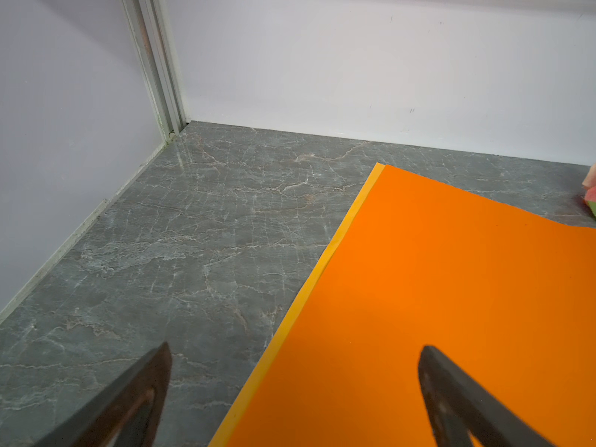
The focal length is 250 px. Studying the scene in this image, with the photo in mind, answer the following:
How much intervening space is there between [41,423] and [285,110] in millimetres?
421

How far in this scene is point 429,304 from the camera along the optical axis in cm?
21.6

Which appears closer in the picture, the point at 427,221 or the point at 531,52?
the point at 427,221

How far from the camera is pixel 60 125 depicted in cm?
24.1

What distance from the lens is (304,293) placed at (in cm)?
21.7

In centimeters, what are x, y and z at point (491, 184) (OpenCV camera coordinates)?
(25.2, -4.7, 33.9)

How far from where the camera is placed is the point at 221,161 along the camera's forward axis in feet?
1.14

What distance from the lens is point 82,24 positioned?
0.26m

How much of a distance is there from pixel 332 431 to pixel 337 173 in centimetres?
26.3

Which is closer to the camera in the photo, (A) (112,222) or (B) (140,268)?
(B) (140,268)

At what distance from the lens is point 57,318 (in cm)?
19.0

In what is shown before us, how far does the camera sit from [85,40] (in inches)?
10.46

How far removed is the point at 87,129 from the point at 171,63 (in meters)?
0.19

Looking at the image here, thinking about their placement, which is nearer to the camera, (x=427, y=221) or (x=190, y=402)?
(x=190, y=402)

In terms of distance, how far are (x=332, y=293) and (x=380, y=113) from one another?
30.6 centimetres

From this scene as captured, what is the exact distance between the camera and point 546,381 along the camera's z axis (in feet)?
0.59

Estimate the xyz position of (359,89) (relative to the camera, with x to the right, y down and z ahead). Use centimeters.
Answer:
(9.4, -19.3, 38.8)
